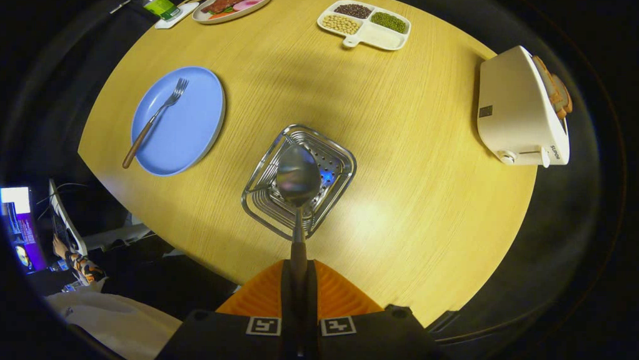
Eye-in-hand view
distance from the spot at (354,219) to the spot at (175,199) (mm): 284
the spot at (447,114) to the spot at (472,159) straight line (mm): 90
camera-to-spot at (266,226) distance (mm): 267
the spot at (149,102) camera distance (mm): 254
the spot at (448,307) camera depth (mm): 262
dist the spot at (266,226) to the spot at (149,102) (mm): 339
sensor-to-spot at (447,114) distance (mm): 268
